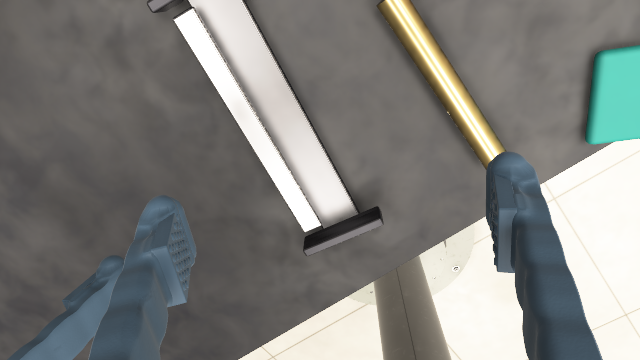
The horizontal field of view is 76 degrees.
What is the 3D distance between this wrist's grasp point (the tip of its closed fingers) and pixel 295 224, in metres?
0.188

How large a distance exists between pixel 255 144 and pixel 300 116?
40 millimetres

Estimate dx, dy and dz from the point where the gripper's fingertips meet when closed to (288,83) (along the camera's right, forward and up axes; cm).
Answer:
(-2.9, 12.6, 8.2)

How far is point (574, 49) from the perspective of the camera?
0.292 meters

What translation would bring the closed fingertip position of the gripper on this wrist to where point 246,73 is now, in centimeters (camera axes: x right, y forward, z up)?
(-5.9, 12.3, 8.9)

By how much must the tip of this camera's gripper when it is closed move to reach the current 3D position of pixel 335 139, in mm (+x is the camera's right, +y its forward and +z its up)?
(7, 150, 44)

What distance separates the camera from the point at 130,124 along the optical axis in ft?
1.073

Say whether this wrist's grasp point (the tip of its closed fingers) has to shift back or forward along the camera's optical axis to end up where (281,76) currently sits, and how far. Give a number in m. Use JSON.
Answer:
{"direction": "forward", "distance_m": 0.123}

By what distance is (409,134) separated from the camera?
0.322 meters

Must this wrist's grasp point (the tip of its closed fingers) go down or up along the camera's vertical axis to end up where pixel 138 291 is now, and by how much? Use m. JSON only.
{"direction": "down", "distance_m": 0.022}

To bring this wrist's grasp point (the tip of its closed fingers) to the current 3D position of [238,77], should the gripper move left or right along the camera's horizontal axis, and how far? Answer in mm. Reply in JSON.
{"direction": "left", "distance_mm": 65}

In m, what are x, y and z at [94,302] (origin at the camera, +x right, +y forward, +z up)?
(-0.128, 0.234, -0.070)

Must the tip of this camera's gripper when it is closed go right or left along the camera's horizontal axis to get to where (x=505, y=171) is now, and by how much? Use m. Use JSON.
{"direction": "right", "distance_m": 0.062}

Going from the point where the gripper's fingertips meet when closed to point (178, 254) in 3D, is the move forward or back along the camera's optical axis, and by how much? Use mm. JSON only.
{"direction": "back", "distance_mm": 23}

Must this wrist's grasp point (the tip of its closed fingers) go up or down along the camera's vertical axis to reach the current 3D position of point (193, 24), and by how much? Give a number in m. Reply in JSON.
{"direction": "up", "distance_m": 0.117}

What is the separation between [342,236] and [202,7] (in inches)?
7.73

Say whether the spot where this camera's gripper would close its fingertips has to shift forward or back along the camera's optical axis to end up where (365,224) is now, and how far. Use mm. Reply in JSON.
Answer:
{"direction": "forward", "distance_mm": 148}

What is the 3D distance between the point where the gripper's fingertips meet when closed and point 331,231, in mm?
166

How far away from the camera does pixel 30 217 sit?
367 millimetres

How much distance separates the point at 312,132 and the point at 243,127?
0.052 meters
